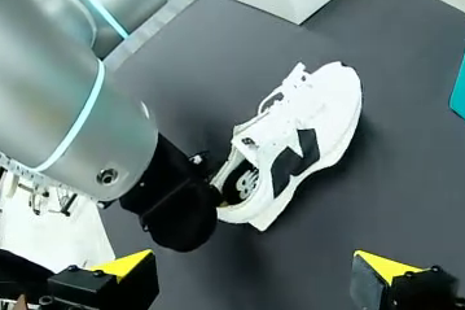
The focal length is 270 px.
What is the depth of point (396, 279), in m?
0.078
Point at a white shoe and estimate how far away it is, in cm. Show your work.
Position in the image: (294, 140)
Opposite edges: (256, 114), (314, 173)
Span in pixels = sqrt((314 - 256)^2 + (173 - 114)^2) = 83 px
Real span ≈ 11.7 cm
Distance from the camera = focal length * real span / span in pixels = 270 * 11.7 / 83 = 38.1 cm
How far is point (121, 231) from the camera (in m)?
0.543
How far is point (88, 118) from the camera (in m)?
0.147
